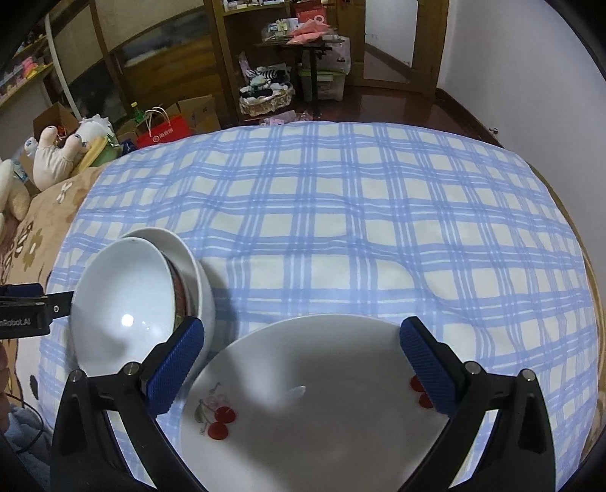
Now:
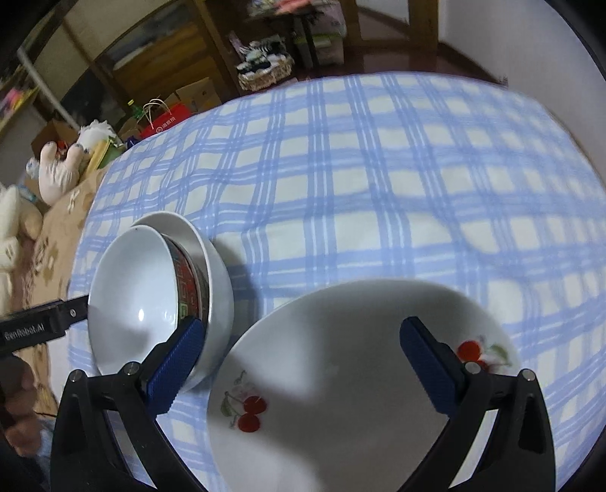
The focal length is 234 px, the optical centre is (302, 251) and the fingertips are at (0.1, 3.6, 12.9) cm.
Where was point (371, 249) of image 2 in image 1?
[341, 289]
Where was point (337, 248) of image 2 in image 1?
[312, 284]
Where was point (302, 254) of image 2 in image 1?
[280, 286]
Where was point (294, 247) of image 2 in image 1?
[273, 279]
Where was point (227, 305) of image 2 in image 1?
[209, 322]
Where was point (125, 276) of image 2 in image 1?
[113, 282]
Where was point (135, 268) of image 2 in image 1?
[125, 277]
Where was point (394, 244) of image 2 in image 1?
[361, 286]
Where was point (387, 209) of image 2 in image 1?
[359, 254]
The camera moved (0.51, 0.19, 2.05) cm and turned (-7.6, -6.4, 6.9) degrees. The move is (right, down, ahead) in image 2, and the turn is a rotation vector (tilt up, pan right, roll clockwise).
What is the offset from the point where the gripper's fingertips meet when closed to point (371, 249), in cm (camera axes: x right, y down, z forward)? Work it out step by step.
Match in image 1: (341, 289)
Lens distortion: small
With the camera's turn undone = (341, 289) rotated by (7.6, 6.4, -6.9) degrees = (370, 252)
Disparity in y = 252 - 249 = 3 px, too small to triangulate
Depth by eye ≈ 14.3 cm
Right of the camera ≈ 4.4 cm
Down from the camera ≈ -0.1 cm
Offset = (right, down, depth) - fingertips = (4.4, -0.1, 14.3) - (0.1, 3.6, 12.9) = (4.3, -3.7, 1.4) cm
Would the fingertips close on that exact spot? no
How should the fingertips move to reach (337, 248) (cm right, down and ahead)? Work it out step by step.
Match in image 1: (312, 284)
Lens distortion: small
With the camera's turn undone = (312, 284) rotated by (7.6, 6.4, -6.9) degrees = (340, 250)
Disparity in x = 340 - 337 = 3 px, too small to triangulate
Depth by eye ≈ 15.0 cm
Right of the camera = (x - centre x) · depth / focal length = (337 - 302) · 15.0 / 234 = 2.2 cm
Down from the camera = (y - centre y) · depth / focal length = (248 - 251) · 15.0 / 234 = -0.2 cm
Offset = (right, down, depth) - fingertips = (2.2, -0.2, 15.0) - (0.1, 3.6, 12.9) = (2.1, -3.8, 2.1) cm
Would the fingertips close on that exact spot? no
